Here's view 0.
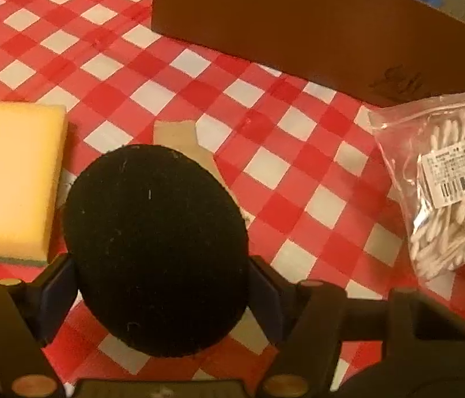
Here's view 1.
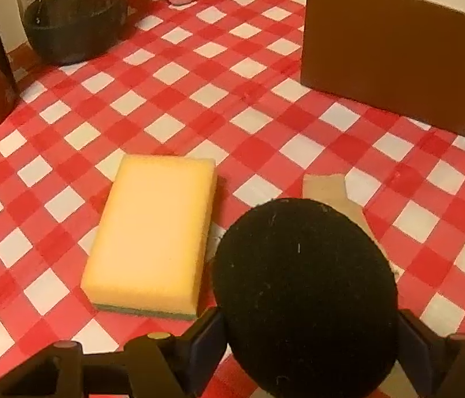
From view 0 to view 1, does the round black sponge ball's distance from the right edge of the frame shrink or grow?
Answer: Shrink
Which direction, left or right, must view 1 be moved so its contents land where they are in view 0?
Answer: Left
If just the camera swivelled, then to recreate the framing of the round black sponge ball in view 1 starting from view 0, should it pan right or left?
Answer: Left
